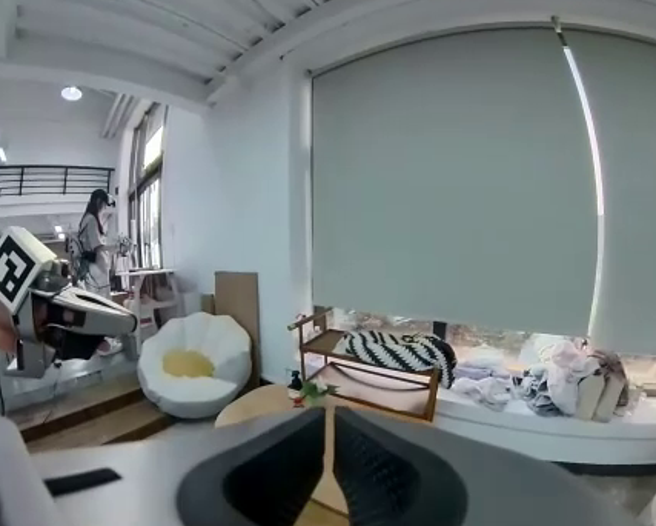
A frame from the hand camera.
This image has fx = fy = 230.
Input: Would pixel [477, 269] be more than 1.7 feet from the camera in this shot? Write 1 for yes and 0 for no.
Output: 1
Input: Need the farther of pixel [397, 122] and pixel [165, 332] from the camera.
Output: pixel [165, 332]
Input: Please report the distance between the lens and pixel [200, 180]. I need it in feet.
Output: 7.3
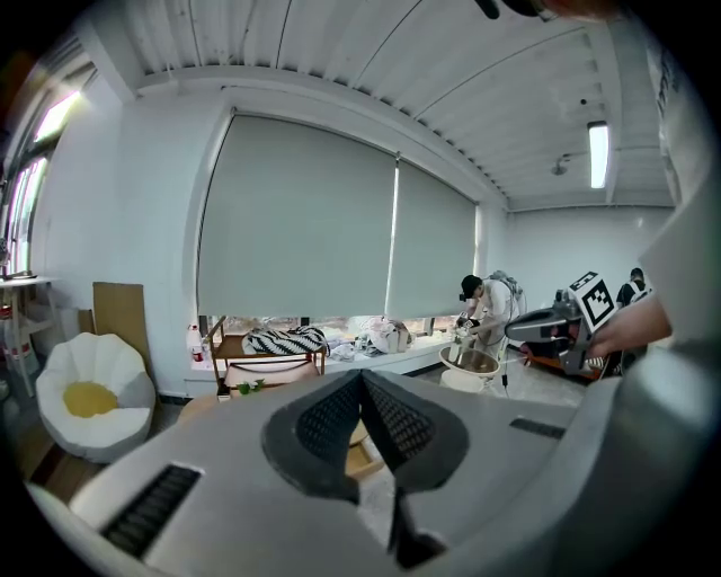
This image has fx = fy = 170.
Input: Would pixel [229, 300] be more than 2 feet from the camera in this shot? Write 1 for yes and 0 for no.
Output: 1
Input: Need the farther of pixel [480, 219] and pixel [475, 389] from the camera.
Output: pixel [480, 219]
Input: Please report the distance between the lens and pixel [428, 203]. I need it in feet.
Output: 6.3
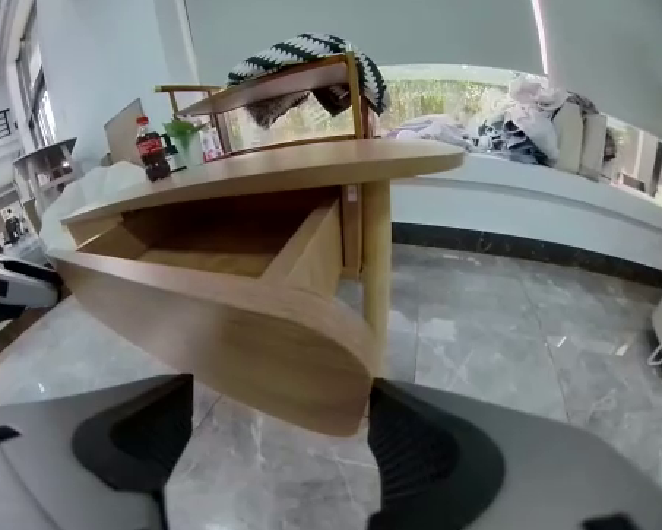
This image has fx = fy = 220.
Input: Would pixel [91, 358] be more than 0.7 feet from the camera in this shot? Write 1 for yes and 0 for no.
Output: 1
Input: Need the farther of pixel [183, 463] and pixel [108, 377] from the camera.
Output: pixel [108, 377]
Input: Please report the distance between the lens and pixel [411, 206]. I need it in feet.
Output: 3.0
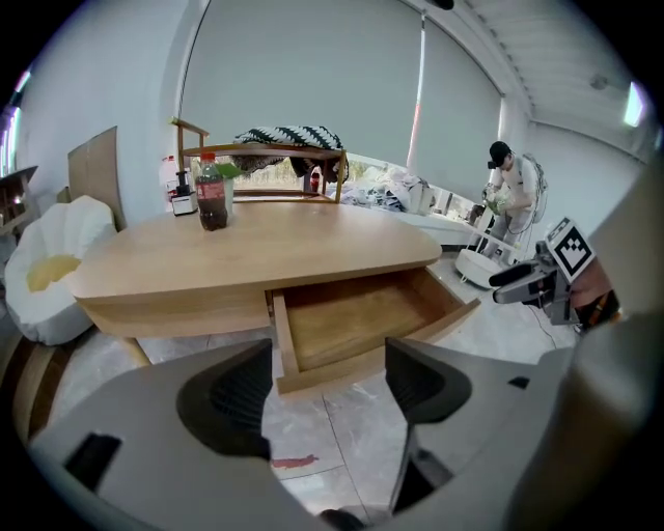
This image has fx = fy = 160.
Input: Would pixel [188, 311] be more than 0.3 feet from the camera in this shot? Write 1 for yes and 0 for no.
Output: 1
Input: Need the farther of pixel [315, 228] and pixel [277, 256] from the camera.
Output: pixel [315, 228]
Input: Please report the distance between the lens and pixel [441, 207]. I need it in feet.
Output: 5.4
